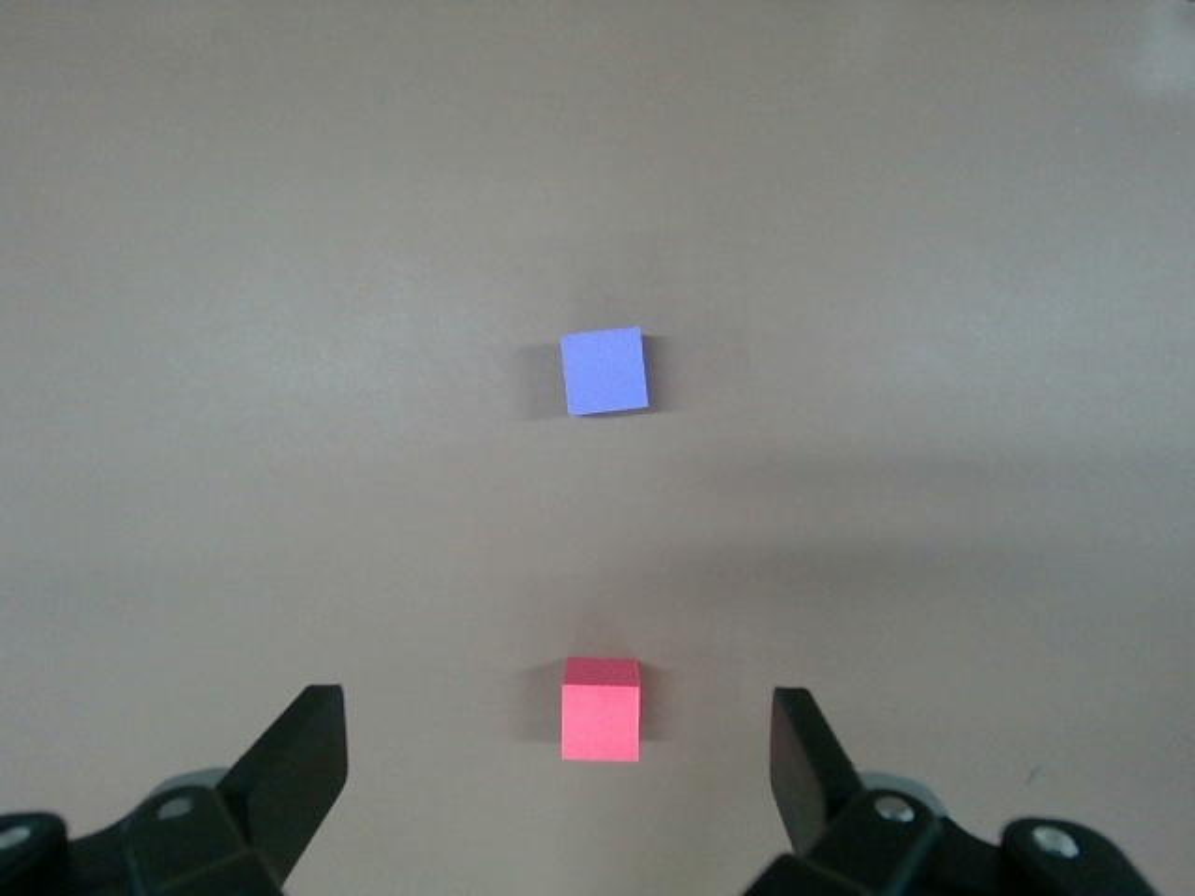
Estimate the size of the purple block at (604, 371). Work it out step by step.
True size ≈ 6.1 cm
Opposite edges: (600, 330), (609, 412)
Apparent size = √((609 - 600)² + (412 - 330)²) = 82 px
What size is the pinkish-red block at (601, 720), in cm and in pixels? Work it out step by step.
True size ≈ 7.9 cm
Opposite edges: (601, 659), (601, 760)
Apparent size = 760 - 659 = 101 px
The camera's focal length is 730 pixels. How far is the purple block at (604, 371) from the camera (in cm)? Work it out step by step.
Depth = focal length · true size / apparent size = 730 · 6.1 / 82 = 54.3 cm
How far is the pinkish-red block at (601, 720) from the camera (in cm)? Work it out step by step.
Depth = focal length · true size / apparent size = 730 · 7.9 / 101 = 57.1 cm
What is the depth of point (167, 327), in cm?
59.8
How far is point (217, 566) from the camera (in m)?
0.615
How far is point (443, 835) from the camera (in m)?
0.635
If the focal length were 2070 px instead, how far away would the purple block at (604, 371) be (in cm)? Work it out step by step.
Depth = focal length · true size / apparent size = 2070 · 6.1 / 82 = 154.0 cm
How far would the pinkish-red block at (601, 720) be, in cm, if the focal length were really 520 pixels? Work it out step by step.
Depth = focal length · true size / apparent size = 520 · 7.9 / 101 = 40.7 cm
